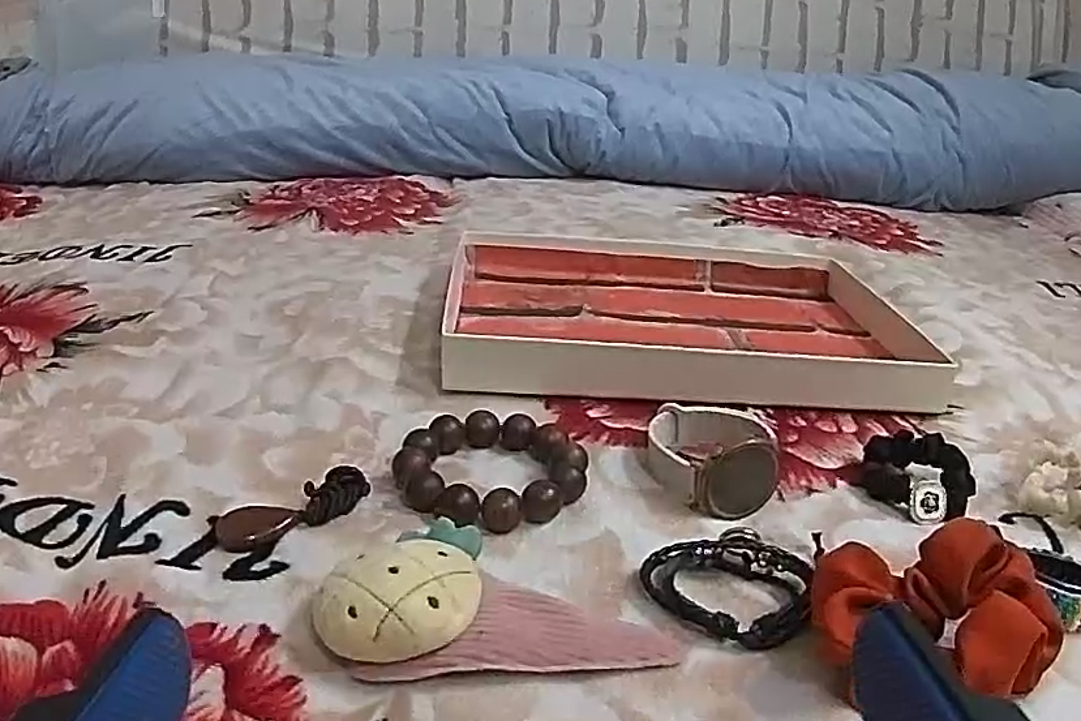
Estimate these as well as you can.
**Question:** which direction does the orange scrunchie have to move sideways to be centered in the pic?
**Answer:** Left

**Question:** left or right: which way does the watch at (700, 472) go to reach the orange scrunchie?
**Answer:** Right

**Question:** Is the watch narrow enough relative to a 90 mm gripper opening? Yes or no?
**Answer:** Yes

